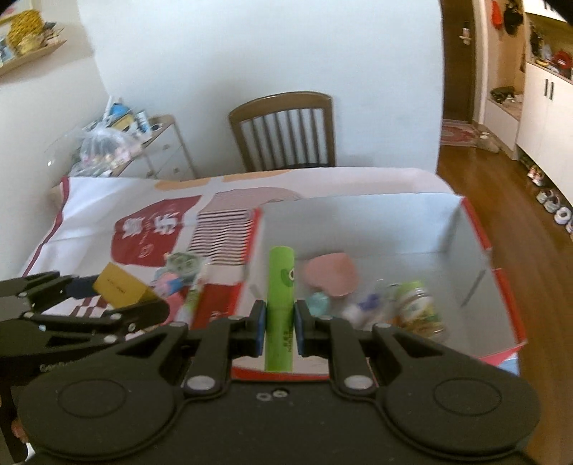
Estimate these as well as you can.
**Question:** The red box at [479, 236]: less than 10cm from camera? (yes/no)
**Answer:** no

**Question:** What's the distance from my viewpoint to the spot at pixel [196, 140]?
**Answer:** 123.3cm

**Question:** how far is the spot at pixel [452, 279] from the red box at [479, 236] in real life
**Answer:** 9.9cm

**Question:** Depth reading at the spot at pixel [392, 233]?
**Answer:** 34.5cm

